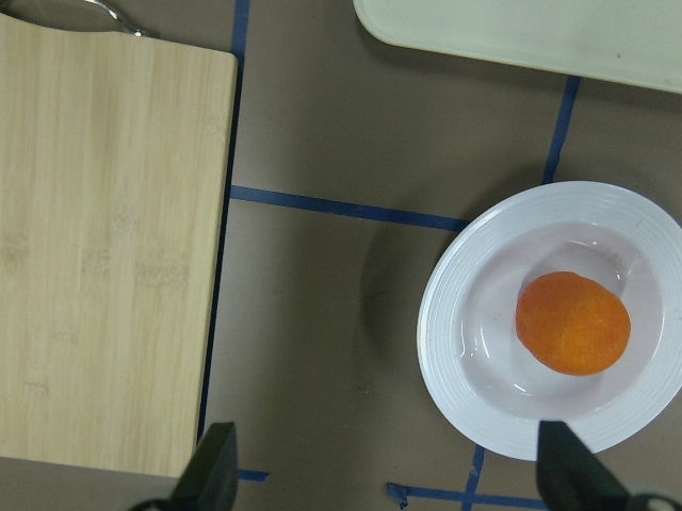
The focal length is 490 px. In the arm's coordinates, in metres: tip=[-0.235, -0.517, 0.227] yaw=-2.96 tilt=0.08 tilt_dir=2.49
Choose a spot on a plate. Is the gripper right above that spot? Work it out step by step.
Plate: pixel (598, 231)
Where the gripper would land: (345, 280)
Error right in the picture ≈ 0.186 m
Error up in the picture ≈ 0.037 m
Picture right, in the arm's axes = (cos(yaw), sin(yaw)) = (cos(-2.96), sin(-2.96)) = (-0.984, -0.181)
Picture up, in the arm's axes = (-sin(yaw), cos(yaw)) = (0.181, -0.984)
Move = error right × picture right + error up × picture up = 0.186 × (-0.984, -0.181) + 0.037 × (0.181, -0.984) = (-0.176, -0.070) m
Target = tip + move = (-0.235, -0.517) + (-0.176, -0.070) = (-0.411, -0.587) m
Length of the move = √((-0.176)² + (-0.070)²) = 0.189 m
Lined up (within 0.02 m)? 0.189 ≥ 0.02, so no
